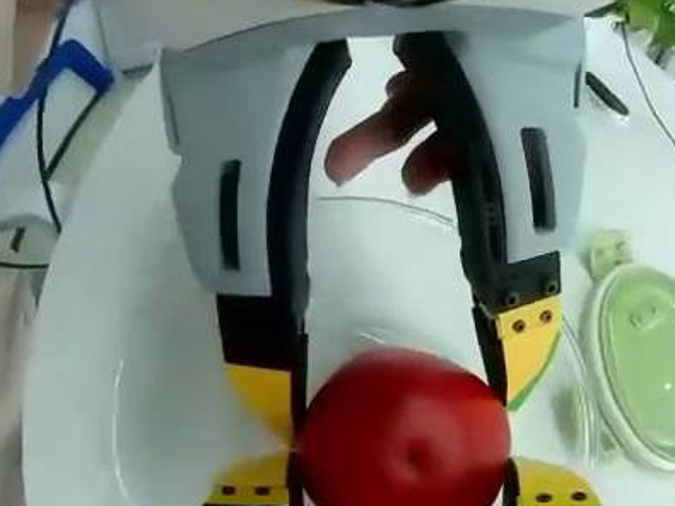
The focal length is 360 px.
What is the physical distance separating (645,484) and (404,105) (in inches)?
9.60

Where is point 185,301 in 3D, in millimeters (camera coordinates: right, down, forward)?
(-88, 25, 193)

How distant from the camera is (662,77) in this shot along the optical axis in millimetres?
631

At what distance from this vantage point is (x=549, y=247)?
87 millimetres

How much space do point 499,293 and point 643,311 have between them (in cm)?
19.5

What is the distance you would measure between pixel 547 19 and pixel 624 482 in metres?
0.228

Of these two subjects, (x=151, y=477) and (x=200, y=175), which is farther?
(x=151, y=477)

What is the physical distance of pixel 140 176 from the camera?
253 mm

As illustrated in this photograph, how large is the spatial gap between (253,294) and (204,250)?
0.018 meters

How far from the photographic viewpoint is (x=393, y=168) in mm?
259

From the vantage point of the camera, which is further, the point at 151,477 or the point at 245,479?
the point at 151,477

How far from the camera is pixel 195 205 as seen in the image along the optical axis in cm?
8.8

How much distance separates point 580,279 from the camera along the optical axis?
208 millimetres

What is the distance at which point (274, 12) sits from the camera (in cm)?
5.8

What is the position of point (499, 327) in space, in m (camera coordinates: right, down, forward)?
(0.048, 0.022, 0.098)

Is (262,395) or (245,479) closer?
(245,479)

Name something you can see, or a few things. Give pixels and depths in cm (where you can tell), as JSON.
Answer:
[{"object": "clear round container", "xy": [129, 423]}, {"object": "round white table", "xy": [76, 329]}, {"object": "red tomato", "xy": [404, 448], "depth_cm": 8.5}, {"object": "green lid", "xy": [655, 371], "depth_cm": 16.3}]

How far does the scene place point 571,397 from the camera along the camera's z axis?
160 mm
